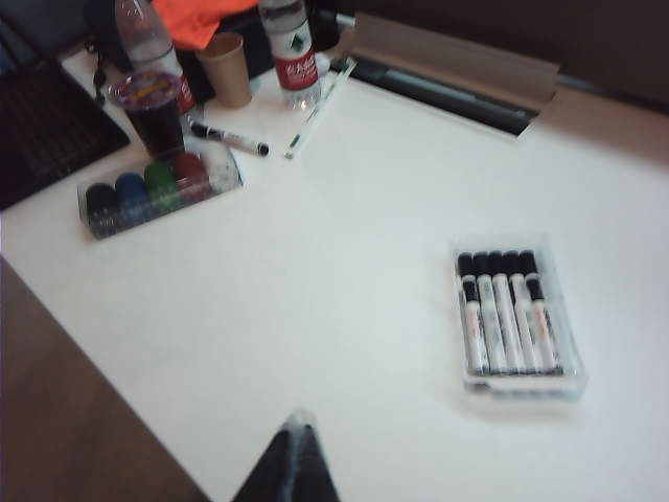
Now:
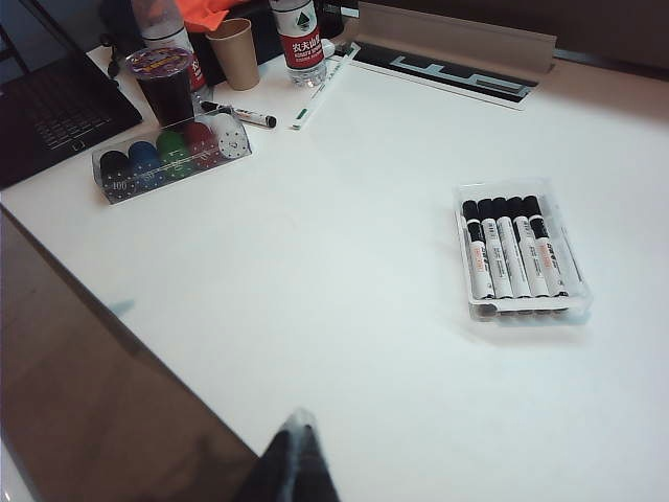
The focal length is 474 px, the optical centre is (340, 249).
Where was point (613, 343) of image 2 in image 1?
[606, 423]
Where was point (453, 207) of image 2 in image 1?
[448, 259]
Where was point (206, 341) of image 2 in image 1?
[195, 405]
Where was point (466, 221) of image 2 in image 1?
[461, 277]
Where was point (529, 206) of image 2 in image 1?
[525, 262]
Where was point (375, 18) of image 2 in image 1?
[373, 31]
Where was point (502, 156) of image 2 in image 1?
[500, 199]
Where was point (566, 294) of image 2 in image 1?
[560, 369]
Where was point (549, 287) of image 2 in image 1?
[544, 358]
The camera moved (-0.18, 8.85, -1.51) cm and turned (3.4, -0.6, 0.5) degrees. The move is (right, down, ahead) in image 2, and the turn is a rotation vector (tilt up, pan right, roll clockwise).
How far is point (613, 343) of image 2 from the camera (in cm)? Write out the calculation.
In image 1: (606, 423)
Lens distortion: small
Corrected for the turn = (606, 423) rotated by (-3.4, 0.6, -0.5) degrees = (621, 454)
Parallax in y = 454 - 343 = 111 px
Pixels from centre = 454 - 249 = 205 px
Depth = (focal length · move down - pixels from centre · move ahead) / parallax = (474 · 8.85 - 205 · (-1.51)) / 111 = (4194.9 - (-309.55)) / 111 = 4504.45 / 111 = 40.6 cm
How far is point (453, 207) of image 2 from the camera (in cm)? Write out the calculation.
In image 1: (448, 259)
Lens distortion: small
Corrected for the turn = (448, 259) rotated by (-3.4, 0.6, -0.5) degrees = (454, 286)
Parallax in y = 286 - 207 = 79 px
Pixels from centre = 286 - 249 = 37 px
Depth = (focal length · move down - pixels from centre · move ahead) / parallax = (474 · 8.85 - 37 · (-1.51)) / 79 = (4194.9 - (-55.87)) / 79 = 4250.77 / 79 = 53.8 cm
